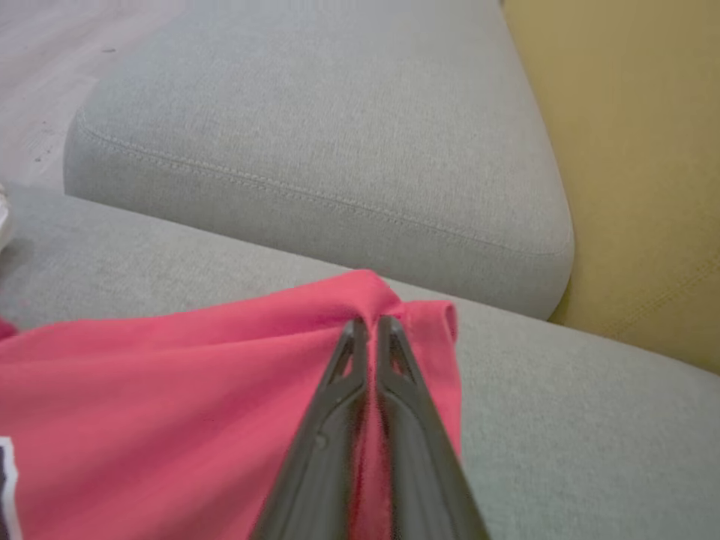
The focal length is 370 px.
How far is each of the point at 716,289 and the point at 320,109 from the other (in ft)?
1.376

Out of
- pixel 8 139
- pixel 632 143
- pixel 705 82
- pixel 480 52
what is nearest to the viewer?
pixel 705 82

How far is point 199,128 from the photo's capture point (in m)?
0.365

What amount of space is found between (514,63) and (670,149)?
0.388m

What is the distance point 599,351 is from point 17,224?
39.4 cm

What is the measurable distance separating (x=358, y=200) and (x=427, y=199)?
70 mm

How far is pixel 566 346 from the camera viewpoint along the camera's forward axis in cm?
26.1

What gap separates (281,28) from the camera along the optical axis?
503 mm

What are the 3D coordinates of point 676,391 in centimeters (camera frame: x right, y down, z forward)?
(23.6, 9.0, 25.9)

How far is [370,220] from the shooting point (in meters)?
0.371

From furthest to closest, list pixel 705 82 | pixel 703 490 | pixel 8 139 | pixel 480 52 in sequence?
pixel 8 139
pixel 480 52
pixel 705 82
pixel 703 490

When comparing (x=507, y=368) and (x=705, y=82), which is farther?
(x=705, y=82)

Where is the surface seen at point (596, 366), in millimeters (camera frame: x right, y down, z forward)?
(169, 69, 254)

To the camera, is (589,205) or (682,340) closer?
(682,340)

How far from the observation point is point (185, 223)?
371mm

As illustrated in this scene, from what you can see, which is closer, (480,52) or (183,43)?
(183,43)

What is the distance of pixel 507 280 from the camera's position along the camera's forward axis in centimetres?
39.7

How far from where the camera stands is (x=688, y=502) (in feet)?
0.630

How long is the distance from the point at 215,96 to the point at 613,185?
0.450 meters

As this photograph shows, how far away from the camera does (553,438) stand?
200 mm

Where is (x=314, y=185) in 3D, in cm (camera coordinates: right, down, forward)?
(-4.3, -8.0, 36.4)

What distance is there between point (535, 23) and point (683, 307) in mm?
705

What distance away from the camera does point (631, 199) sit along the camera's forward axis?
0.399 m
